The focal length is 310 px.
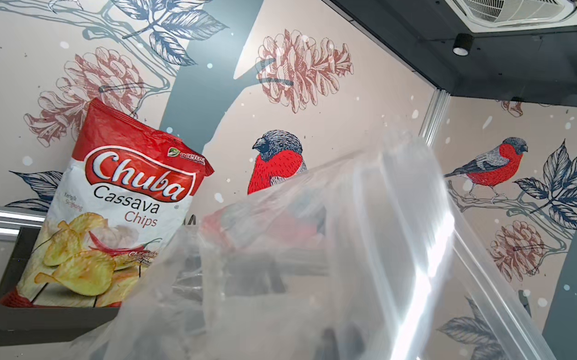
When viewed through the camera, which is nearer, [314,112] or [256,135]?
[256,135]

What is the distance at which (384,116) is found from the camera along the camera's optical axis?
85.9cm

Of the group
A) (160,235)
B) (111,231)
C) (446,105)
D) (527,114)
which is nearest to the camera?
(111,231)

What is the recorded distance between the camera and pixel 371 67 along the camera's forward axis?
79.6 centimetres

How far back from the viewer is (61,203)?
46.6 cm

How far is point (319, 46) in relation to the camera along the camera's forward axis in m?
0.707

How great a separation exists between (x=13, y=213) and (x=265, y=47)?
19.01 inches

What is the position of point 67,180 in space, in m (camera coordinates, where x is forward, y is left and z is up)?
(0.465, 0.286, 0.002)

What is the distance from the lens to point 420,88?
90.4 centimetres

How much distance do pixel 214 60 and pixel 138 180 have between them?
0.860 ft

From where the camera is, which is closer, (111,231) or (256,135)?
(111,231)

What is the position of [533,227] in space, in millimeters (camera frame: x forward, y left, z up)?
(628, -557, -102)

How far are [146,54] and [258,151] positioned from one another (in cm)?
26.4

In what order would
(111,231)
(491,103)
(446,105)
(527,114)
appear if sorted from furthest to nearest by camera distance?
(446,105)
(491,103)
(527,114)
(111,231)

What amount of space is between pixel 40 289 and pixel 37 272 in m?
0.020

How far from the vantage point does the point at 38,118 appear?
52.5 cm

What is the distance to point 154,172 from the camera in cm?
48.8

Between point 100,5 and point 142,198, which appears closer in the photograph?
point 142,198

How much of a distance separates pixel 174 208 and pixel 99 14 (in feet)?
1.004

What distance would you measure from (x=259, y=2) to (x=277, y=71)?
12.8 cm

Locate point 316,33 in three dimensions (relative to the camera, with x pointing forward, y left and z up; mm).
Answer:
(696, -67, 316)

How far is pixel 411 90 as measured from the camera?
0.887 m

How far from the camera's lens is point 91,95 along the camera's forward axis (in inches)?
21.45
